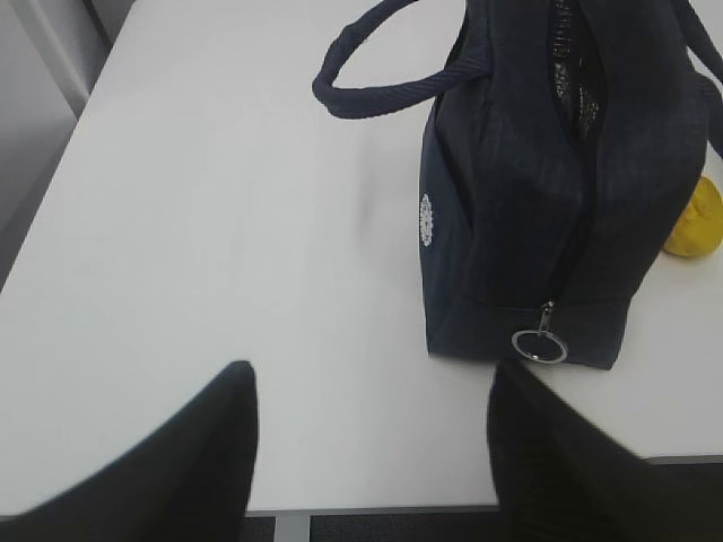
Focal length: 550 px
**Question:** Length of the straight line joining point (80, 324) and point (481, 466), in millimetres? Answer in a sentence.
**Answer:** The actual distance between point (80, 324) and point (481, 466) is close to 285 mm.

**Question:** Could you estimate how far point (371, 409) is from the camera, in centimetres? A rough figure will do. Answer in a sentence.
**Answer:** The camera sees point (371, 409) at a depth of 34 cm.

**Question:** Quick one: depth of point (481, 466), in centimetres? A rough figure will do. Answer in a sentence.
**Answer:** Point (481, 466) lies at roughly 32 cm from the camera.

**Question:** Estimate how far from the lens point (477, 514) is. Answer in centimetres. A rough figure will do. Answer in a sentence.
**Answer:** From the viewpoint of this photo, point (477, 514) is 30 cm away.

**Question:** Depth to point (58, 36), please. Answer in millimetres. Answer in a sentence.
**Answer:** From where the picture was taken, point (58, 36) is about 523 mm away.

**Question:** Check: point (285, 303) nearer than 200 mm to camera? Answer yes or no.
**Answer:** No

